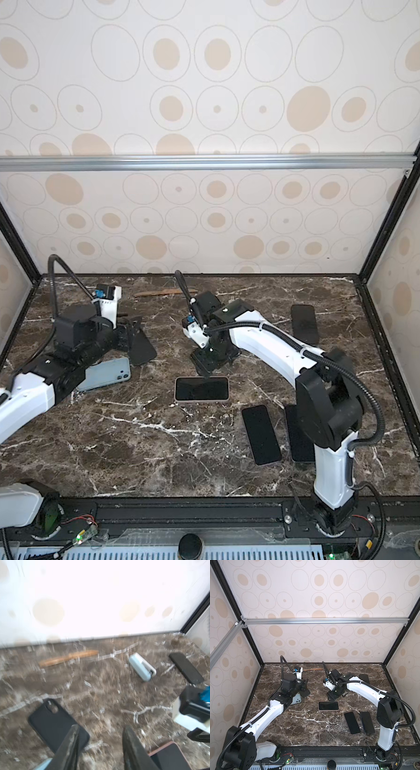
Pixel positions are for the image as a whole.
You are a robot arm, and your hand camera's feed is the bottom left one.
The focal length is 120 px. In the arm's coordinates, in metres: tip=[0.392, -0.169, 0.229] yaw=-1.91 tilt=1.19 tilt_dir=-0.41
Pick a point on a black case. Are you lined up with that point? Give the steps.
Black case: pixel (56, 723)
Going straight down, the gripper lands at: (81, 760)
Offset right in the picture ~ -0.069 m
Offset up in the picture ~ 0.067 m
Picture right, in the arm's axes = (cos(yaw), sin(yaw)) = (cos(-1.91), sin(-1.91)) = (-0.333, -0.943)
Picture up, in the arm's axes = (-sin(yaw), cos(yaw)) = (0.943, -0.333)
Move = offset right * picture right + offset up * picture up = -0.069 * (-0.333, -0.943) + 0.067 * (0.943, -0.333) = (0.086, 0.043) m
New position = tip + move = (0.392, -0.169) + (0.086, 0.043) = (0.478, -0.126) m
Length of the move = sqrt(0.086**2 + 0.043**2) = 0.096 m
Lined up (within 0.02 m)? 0.096 >= 0.02, so no
